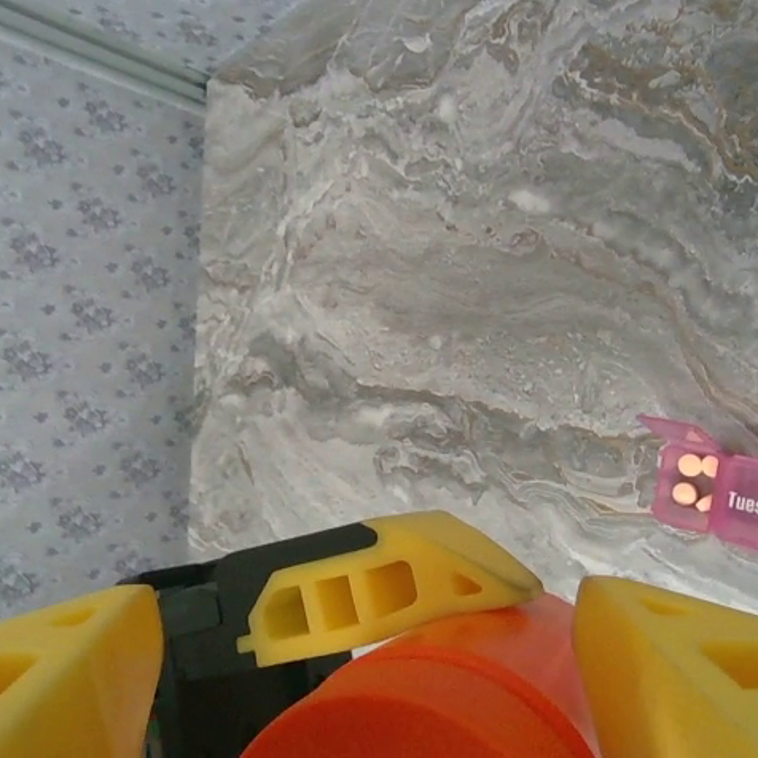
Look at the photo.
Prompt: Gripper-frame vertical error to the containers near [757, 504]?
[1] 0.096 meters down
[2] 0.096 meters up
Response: 1

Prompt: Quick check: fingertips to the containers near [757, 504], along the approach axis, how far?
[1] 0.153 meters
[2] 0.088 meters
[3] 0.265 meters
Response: 1

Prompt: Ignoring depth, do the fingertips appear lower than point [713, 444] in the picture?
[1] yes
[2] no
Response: 1

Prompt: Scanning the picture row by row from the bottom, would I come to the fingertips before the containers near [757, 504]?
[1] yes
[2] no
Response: 1

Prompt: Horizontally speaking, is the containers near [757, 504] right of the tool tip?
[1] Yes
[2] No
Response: 1

